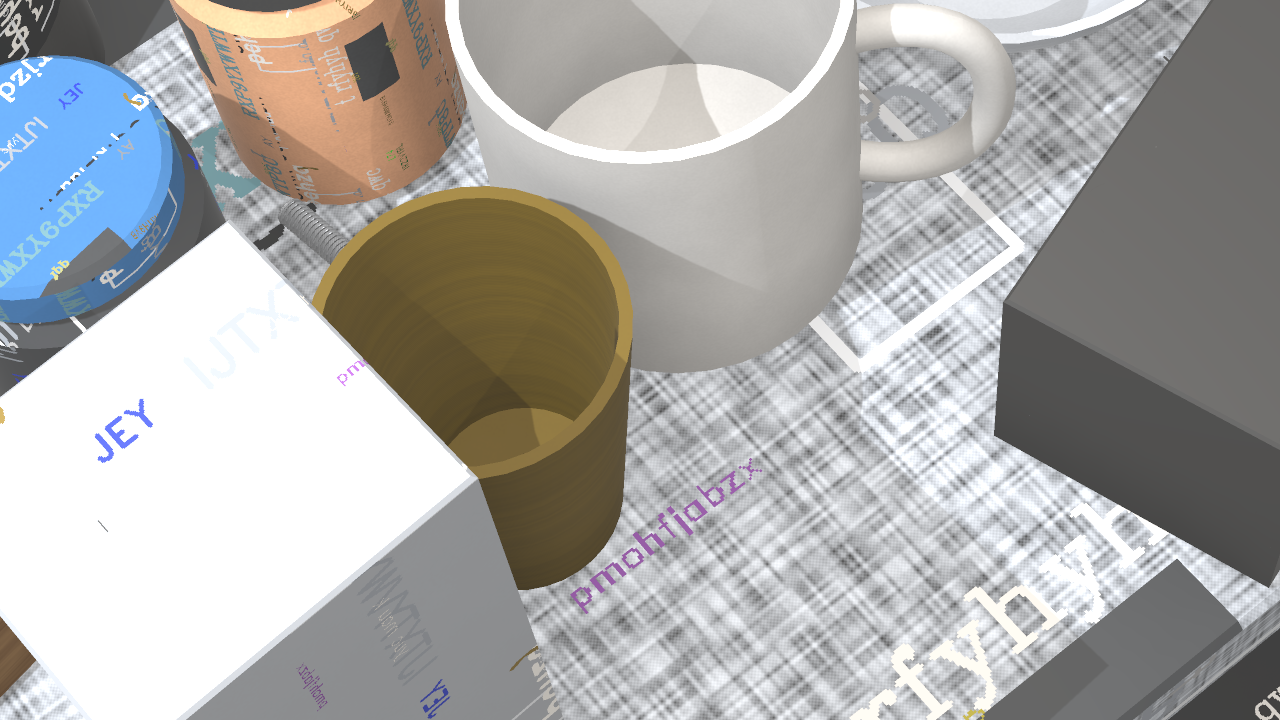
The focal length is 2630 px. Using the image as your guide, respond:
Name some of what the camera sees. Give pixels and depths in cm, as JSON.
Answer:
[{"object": "mug", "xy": [732, 200], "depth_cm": 58.4}]

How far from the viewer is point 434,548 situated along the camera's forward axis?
1.463ft

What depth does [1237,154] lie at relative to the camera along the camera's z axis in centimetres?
58.6

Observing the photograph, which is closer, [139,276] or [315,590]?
[315,590]

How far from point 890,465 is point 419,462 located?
0.220m

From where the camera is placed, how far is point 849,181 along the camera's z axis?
627mm

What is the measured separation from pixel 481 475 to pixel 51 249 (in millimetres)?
109

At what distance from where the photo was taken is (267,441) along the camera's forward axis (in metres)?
0.445

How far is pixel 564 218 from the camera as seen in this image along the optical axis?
1.881 feet

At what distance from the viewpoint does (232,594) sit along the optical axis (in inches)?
17.03

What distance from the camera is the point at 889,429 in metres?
0.641

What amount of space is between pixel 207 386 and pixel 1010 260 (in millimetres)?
269

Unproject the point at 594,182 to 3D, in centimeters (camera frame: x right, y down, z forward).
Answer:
(-1.0, -3.9, 57.4)

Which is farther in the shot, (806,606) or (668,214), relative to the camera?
(806,606)

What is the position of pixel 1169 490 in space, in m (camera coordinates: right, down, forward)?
(0.122, 0.030, 0.603)

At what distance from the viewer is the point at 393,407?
1.461 feet

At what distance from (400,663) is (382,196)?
230 millimetres
